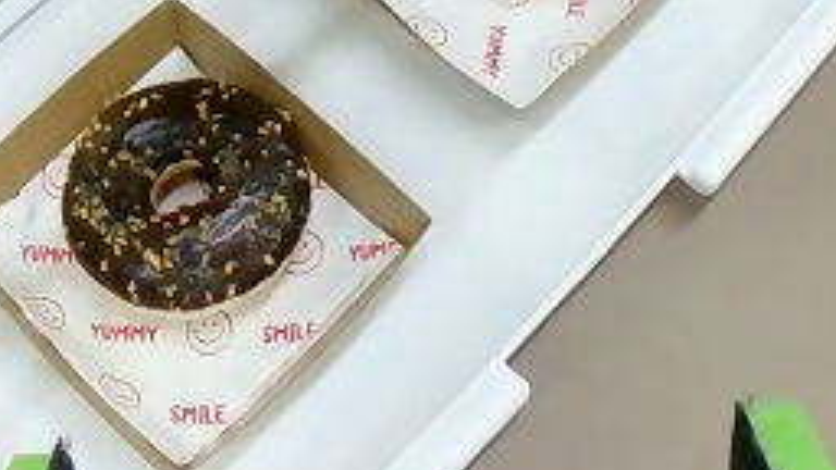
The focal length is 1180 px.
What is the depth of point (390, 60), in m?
0.479
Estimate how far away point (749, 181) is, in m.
0.454
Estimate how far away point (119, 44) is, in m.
0.457
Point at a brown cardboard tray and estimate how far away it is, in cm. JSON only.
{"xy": [171, 27], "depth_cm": 46.7}
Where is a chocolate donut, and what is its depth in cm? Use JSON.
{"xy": [217, 138], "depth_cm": 43.6}
